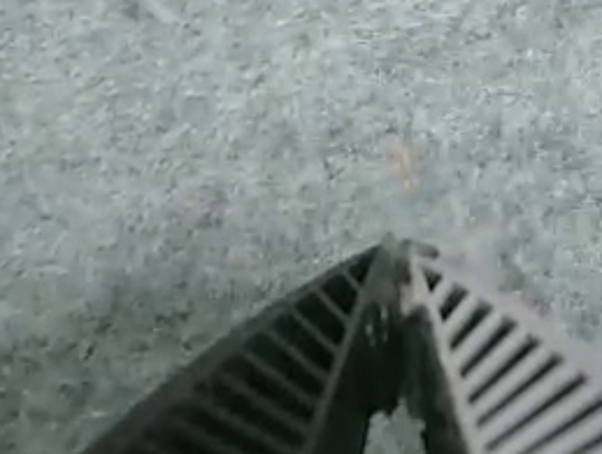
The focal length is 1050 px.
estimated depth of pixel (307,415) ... 4.2 inches
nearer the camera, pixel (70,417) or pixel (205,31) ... Pixel (70,417)
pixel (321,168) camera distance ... 8.7 inches
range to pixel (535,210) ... 8.1 inches
